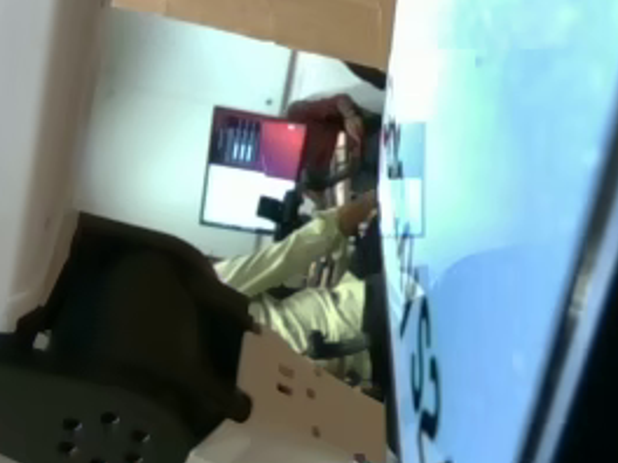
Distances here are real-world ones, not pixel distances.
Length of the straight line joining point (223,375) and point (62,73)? Around 14 centimeters.
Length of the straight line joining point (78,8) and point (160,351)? Around 13 centimeters.
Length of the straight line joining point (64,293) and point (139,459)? Around 7 centimeters.
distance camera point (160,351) Around 30 centimeters.
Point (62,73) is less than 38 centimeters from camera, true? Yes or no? Yes.
